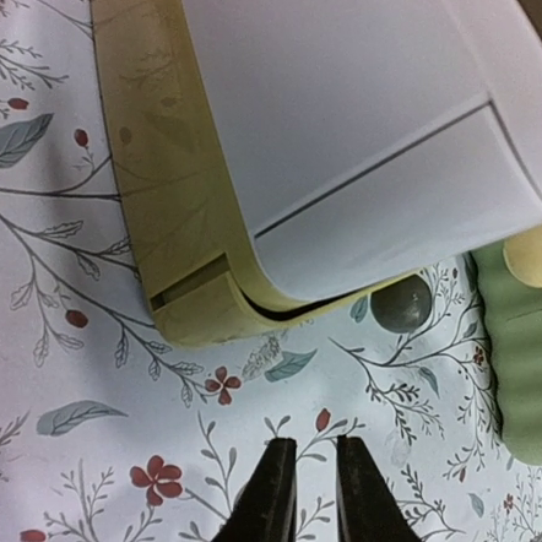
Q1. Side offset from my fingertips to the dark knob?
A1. right by 36mm

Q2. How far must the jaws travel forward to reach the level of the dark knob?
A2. approx. 87mm

